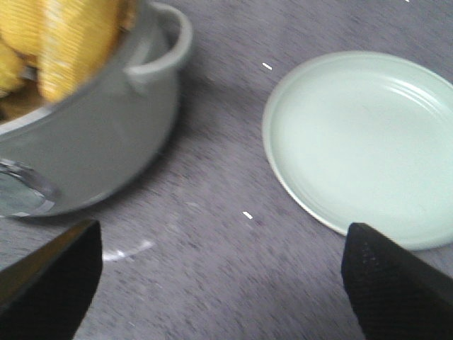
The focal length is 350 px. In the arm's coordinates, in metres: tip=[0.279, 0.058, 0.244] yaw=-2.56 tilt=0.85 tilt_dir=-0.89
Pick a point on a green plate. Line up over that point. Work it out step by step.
Green plate: at (357, 123)
Where the gripper would land: (246, 302)
Offset right in the picture ~ 0.112 m
Offset up in the picture ~ 0.167 m
Picture right, in the arm's axes = (cos(yaw), sin(yaw)) = (cos(-2.56), sin(-2.56)) = (-0.836, -0.549)
Picture up, in the arm's axes = (-sin(yaw), cos(yaw)) = (0.549, -0.836)
Move = offset right * picture right + offset up * picture up = 0.112 * (-0.836, -0.549) + 0.167 * (0.549, -0.836) = (-0.002, -0.201) m
Target = tip + move = (0.279, 0.058) + (-0.002, -0.201) = (0.277, -0.143) m
Distance to move = sqrt((-0.002)**2 + (-0.201)**2) = 0.201 m
Lined up before moving (within 0.02 m)? 0.201 >= 0.02, so no
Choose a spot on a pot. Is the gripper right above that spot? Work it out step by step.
Pot: at (78, 148)
Where the gripper would land: (246, 302)
Offset right in the picture ~ -0.113 m
Offset up in the picture ~ 0.091 m
Picture right, in the arm's axes = (cos(yaw), sin(yaw)) = (cos(-2.56), sin(-2.56)) = (-0.836, -0.549)
Picture up, in the arm's axes = (-sin(yaw), cos(yaw)) = (0.549, -0.836)
Move = offset right * picture right + offset up * picture up = -0.113 * (-0.836, -0.549) + 0.091 * (0.549, -0.836) = (0.144, -0.014) m
Target = tip + move = (0.279, 0.058) + (0.144, -0.014) = (0.423, 0.044) m
Distance to move = sqrt(0.144**2 + (-0.014)**2) = 0.145 m
Lined up (within 0.02 m)? 0.145 >= 0.02, so no
